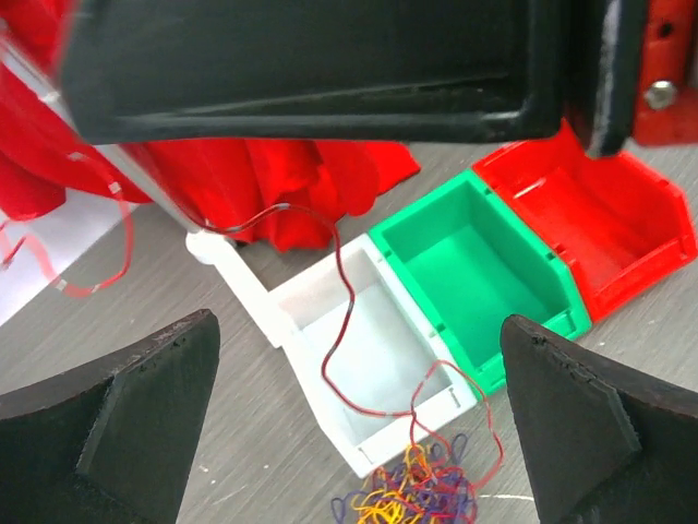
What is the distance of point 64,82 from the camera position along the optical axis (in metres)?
0.078

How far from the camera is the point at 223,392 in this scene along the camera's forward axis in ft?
1.656

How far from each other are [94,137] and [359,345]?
422 millimetres

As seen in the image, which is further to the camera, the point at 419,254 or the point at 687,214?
the point at 419,254

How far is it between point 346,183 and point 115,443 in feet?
1.105

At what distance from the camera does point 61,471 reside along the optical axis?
73 mm

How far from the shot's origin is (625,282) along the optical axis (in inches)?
15.78

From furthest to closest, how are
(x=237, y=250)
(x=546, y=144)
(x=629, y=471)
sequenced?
(x=237, y=250), (x=546, y=144), (x=629, y=471)

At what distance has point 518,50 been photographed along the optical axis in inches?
2.01

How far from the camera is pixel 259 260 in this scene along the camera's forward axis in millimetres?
575

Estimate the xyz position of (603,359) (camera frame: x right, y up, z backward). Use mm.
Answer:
(56, -22, -102)

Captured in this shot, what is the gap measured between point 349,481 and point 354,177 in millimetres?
273

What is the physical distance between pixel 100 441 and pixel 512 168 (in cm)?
47.2

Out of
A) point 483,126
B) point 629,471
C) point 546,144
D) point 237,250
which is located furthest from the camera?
point 237,250

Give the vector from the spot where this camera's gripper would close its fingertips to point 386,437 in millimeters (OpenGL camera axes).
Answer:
(29, -129, -247)

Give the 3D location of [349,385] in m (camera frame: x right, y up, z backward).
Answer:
(0.001, -0.123, -0.468)

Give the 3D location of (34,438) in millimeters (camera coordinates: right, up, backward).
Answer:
(-44, -25, -67)

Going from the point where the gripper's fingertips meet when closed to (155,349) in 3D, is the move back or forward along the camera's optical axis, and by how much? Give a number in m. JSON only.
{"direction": "back", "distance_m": 0.040}

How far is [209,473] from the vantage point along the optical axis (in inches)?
18.37

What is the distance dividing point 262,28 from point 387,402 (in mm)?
424

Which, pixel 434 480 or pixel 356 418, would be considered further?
pixel 356 418

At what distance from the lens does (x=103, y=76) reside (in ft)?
0.246

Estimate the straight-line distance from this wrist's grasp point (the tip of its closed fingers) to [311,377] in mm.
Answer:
274

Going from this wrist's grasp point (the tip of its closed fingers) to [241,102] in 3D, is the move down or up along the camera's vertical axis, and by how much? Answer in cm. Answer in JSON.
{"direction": "up", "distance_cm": 4.2}

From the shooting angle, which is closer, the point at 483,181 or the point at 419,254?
the point at 483,181

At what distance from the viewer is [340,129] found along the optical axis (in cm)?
6.3

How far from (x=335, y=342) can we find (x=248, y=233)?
0.153 metres
